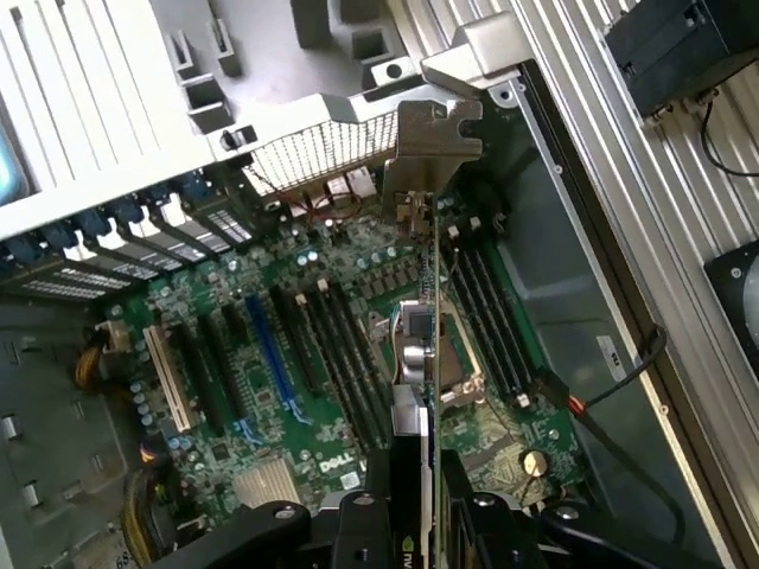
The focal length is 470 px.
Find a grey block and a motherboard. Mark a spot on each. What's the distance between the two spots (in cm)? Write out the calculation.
Grey block: pixel (312, 32), depth ≈ 41.0 cm
Motherboard: pixel (259, 360), depth ≈ 38.0 cm
Difference across the image ≈ 28.8 cm
Depth difference = 41.0 - 38.0 = 3.0 cm
Straight-line distance = sqrt(difference across the image^2 + depth difference^2) = sqrt(28.8^2 + 3.0^2) = 29.0 cm
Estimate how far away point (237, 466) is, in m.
0.370
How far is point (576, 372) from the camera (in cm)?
33.9
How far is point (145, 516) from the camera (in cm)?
28.7
